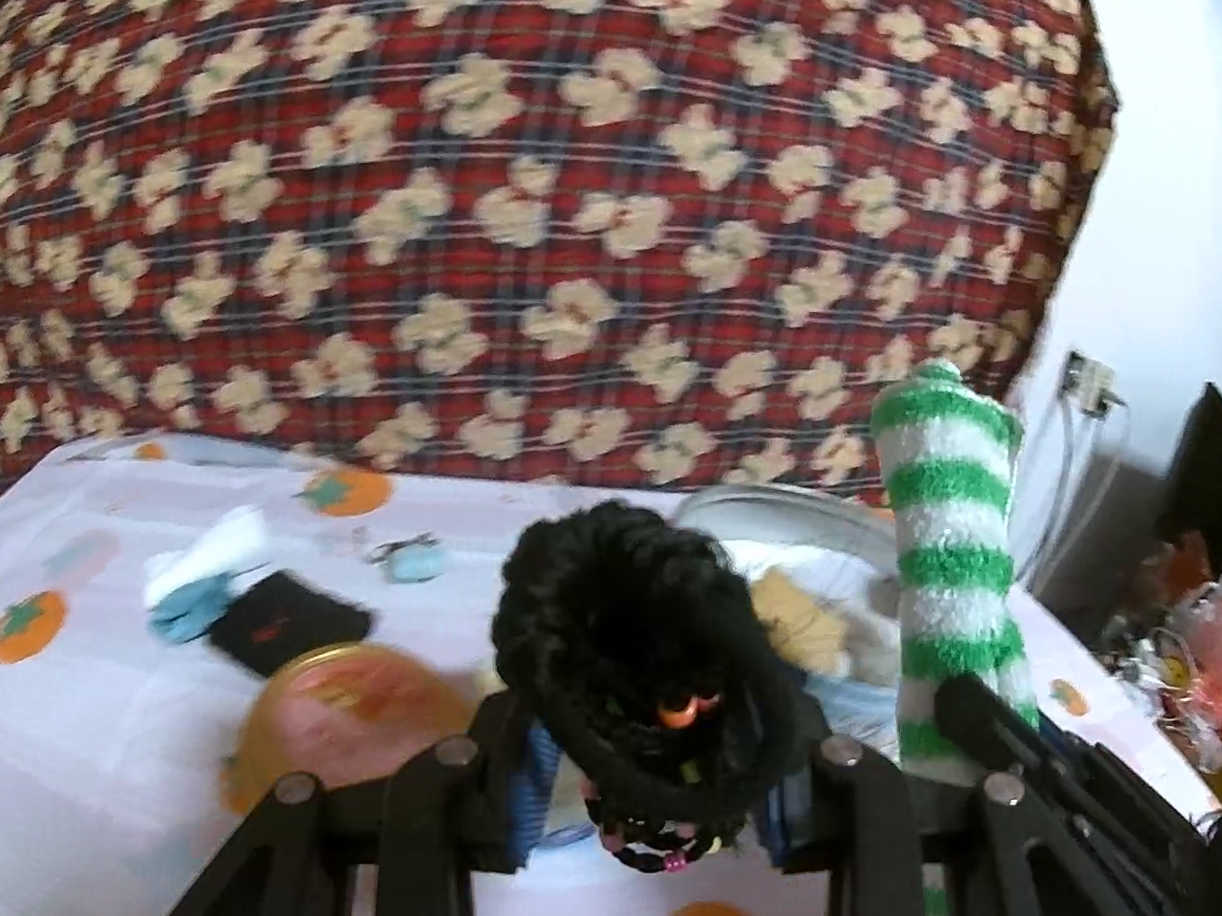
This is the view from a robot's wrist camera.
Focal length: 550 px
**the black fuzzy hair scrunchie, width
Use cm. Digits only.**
3.5

